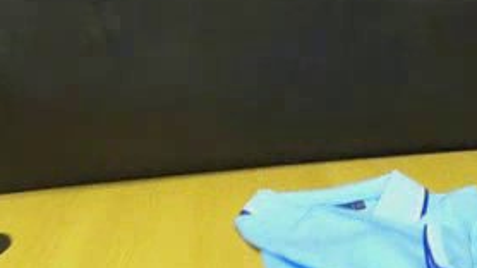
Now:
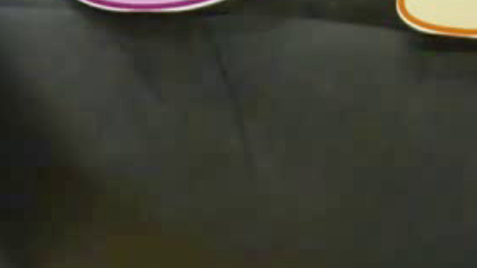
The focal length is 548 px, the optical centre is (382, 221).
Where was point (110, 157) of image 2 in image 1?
out of view
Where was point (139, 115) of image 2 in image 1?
[2, 16]
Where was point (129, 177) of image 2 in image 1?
[1, 75]
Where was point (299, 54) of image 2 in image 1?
out of view
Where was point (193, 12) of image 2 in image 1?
out of view
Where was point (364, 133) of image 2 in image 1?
out of view
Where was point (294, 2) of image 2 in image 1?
out of view
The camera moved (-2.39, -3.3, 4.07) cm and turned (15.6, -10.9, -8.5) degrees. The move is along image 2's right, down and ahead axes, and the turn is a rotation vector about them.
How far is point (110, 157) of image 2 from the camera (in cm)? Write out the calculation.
Match in image 1: out of view, so can't triangulate
Depth ≈ 48.3 cm
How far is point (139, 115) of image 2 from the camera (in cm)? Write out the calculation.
Match in image 1: (2, 16)
Lens distortion: too large to triangulate
Depth ≈ 47.6 cm
